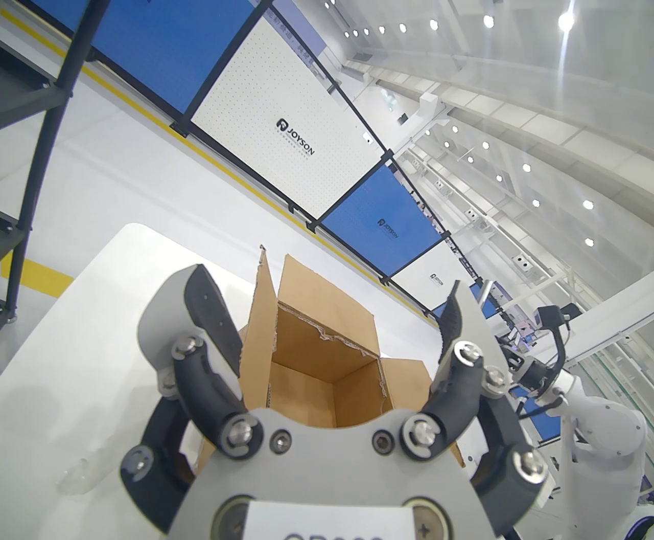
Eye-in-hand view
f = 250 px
Operator: whether the spot at column 396, row 92 is farther from the viewer than the spot at column 335, row 271
A) Yes
B) No
Robot: A
Operator: whether the spot at column 115, row 217 is farther from the viewer than the spot at column 375, row 23
A) No
B) Yes
Robot: A
Operator: whether the spot at column 438, row 24 is farther from the viewer than the spot at column 171, row 123
A) Yes
B) No
Robot: A
Operator: what depth is the spot at column 283, row 184 at
A) 8.0 feet
B) 36.0 feet
C) 17.0 feet
D) 3.8 feet
Robot: A
Operator: Calculate the distance from the spot at column 396, row 92 to the spot at column 335, row 271.
A) 20.6 feet
B) 11.4 feet
Robot: A
